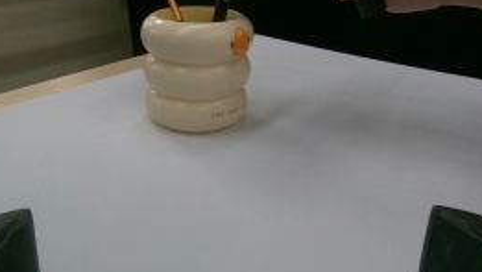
Query: distance from camera to the cup?
Result: 34.5 centimeters.
Query: Tell me the width of the cup in the real world.
Result: 9.9 centimeters.
